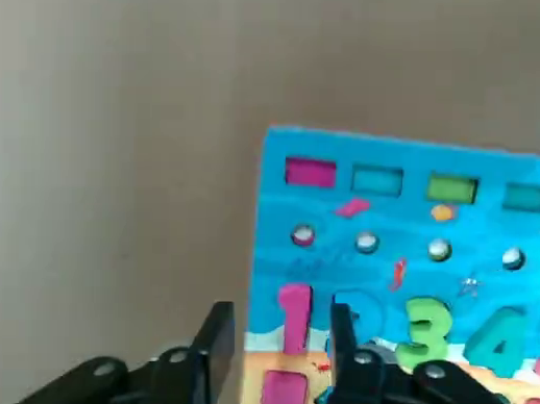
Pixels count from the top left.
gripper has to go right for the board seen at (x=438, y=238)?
yes
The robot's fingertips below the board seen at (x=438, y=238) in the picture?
Yes.
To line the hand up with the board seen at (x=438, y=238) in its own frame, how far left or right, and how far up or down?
It's 6.9 centimeters to the right and 2.5 centimeters up.
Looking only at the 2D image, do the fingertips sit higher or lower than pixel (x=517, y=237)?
The fingertips are lower in the 2D image.
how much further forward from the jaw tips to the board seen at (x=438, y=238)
Around 3.4 centimeters to go.
